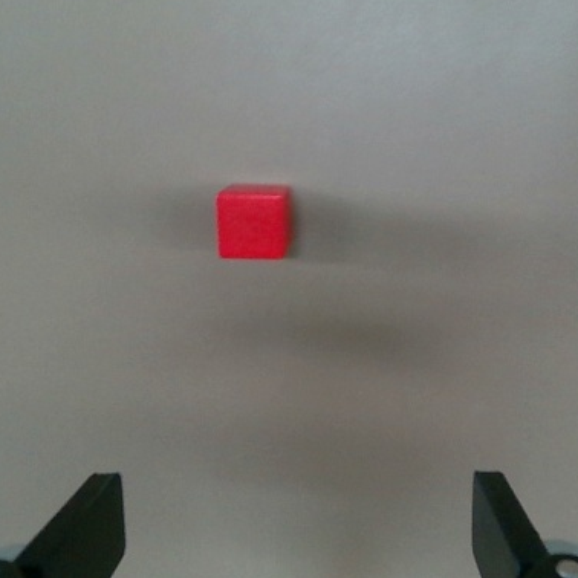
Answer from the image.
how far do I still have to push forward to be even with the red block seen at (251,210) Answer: About 0.271 m
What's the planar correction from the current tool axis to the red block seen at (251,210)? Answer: Left 0.051 m, up 0.076 m
